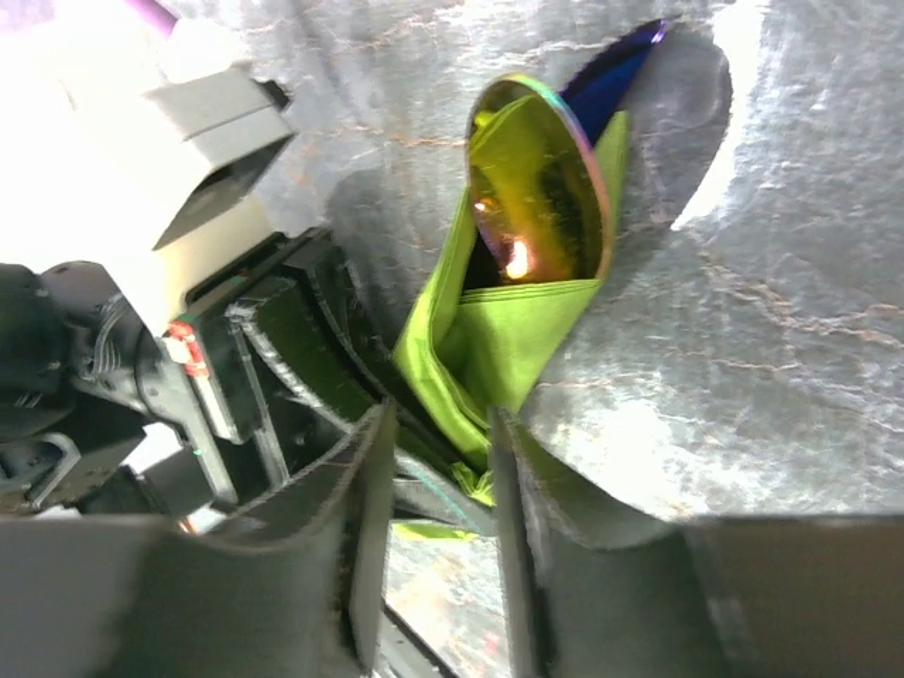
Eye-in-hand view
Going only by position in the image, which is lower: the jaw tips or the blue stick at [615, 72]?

the jaw tips

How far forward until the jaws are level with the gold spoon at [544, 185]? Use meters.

0.03 meters

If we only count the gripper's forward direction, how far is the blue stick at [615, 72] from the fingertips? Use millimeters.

39 millimeters

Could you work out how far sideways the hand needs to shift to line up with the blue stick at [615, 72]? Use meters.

right 0.04 meters

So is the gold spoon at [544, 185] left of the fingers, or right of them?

right

